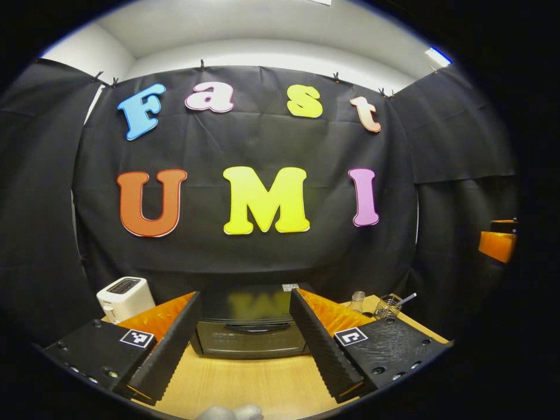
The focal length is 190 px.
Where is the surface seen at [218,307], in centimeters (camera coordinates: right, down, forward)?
(-12.2, 23.8, 33.1)

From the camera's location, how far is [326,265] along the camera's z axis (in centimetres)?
69.6

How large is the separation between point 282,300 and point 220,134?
0.674 meters

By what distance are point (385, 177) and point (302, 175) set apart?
0.438 metres

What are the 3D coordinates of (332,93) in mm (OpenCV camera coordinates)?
(318, -707, 799)

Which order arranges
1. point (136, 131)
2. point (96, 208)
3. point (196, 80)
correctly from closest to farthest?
point (96, 208), point (136, 131), point (196, 80)

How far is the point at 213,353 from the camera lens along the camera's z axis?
0.291m

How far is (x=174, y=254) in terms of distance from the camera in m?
0.560

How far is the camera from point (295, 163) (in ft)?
2.376

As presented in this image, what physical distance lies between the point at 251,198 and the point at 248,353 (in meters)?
0.559

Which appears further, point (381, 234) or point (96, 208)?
point (381, 234)

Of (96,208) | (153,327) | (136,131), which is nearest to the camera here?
(153,327)

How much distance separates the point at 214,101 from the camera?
0.645m

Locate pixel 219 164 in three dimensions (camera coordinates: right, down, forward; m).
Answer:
(-0.219, -0.192, 0.641)

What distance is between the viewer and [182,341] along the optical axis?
7.5 centimetres

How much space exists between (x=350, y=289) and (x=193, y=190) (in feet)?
2.623

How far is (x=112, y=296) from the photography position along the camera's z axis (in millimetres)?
291

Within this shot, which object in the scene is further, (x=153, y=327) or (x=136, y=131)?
(x=136, y=131)

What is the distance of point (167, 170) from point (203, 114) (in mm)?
313

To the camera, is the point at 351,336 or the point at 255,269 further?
the point at 255,269

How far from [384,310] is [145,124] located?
3.946ft

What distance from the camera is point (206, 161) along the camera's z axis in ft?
2.063

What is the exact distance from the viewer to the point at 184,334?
8.1 cm
